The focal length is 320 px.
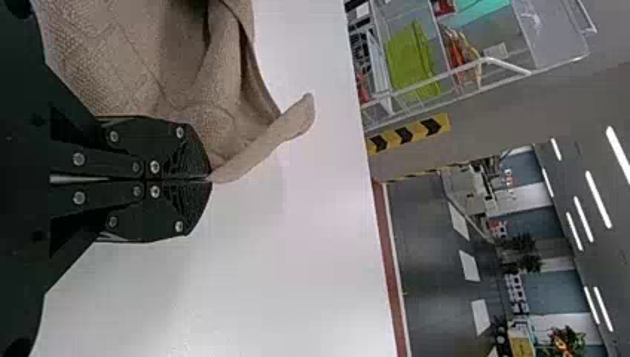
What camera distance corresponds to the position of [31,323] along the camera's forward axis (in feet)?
0.333

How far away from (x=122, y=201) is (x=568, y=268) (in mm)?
14743

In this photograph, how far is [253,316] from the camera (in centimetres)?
24.4

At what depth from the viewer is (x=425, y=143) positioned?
2334 millimetres

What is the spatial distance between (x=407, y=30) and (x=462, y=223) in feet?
22.948

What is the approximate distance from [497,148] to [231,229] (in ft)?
8.670

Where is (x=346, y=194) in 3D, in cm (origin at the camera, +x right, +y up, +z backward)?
(3.7, -2.3, -44.2)

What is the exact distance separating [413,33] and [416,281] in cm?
257.1

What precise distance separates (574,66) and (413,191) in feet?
8.476

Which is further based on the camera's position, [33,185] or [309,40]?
[309,40]

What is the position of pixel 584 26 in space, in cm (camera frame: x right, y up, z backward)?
(135.0, 77.0, -163.3)

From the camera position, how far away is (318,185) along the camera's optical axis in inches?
15.04

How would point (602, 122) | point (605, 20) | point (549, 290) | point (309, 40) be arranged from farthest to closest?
1. point (549, 290)
2. point (602, 122)
3. point (605, 20)
4. point (309, 40)

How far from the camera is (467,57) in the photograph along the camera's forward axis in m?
1.417

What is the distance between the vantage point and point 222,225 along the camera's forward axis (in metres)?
0.241

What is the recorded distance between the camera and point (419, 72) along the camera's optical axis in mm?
1502

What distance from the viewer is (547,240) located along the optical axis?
1178.6cm

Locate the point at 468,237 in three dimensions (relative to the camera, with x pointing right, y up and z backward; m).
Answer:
(3.651, -1.473, -7.880)

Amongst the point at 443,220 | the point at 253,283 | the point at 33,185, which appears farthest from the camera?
the point at 443,220

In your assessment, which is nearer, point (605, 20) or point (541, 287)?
point (605, 20)

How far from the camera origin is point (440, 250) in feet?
15.536

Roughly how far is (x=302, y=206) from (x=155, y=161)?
0.657 ft

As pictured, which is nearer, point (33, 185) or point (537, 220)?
point (33, 185)
